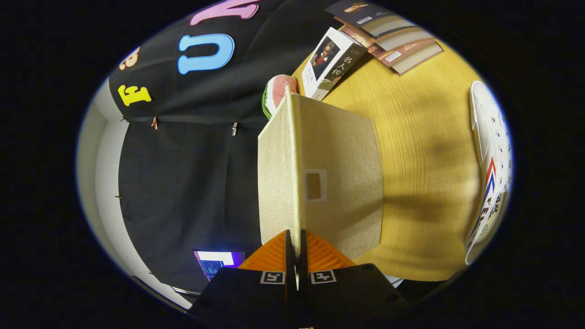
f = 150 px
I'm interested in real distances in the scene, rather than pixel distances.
- Euclidean pixel x=320, y=141–pixel x=382, y=233: 23.2 centimetres
- Distance (pixel x=313, y=234, pixel x=228, y=66): 91.5 centimetres
- range to pixel x=182, y=222: 79.6 centimetres
- viewer distance to pixel x=411, y=119: 18.0 centimetres
- viewer distance to pixel x=228, y=66: 55.3 centimetres
- depth of pixel x=382, y=233: 23.0 centimetres
- true distance pixel x=182, y=222 to pixel x=411, y=119: 131.2 centimetres
